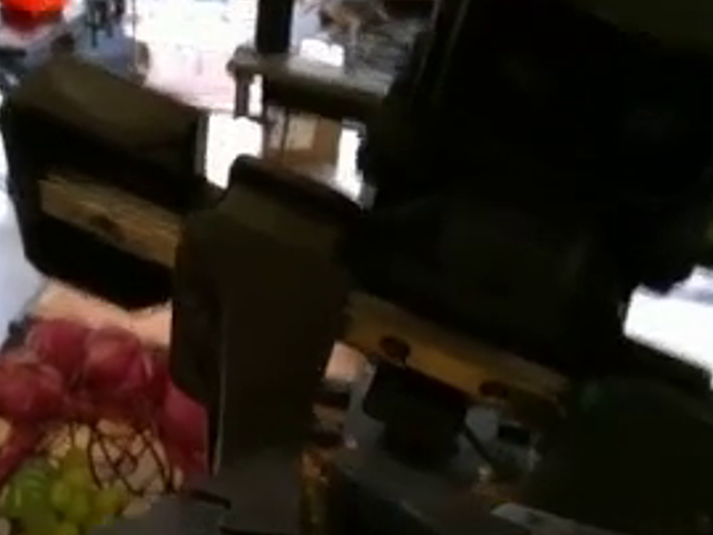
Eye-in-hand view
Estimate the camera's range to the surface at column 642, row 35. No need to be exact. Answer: Roughly 12 centimeters
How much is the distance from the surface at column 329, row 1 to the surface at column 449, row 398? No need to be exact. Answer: Roughly 129 centimeters
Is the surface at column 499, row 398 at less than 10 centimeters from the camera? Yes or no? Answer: No
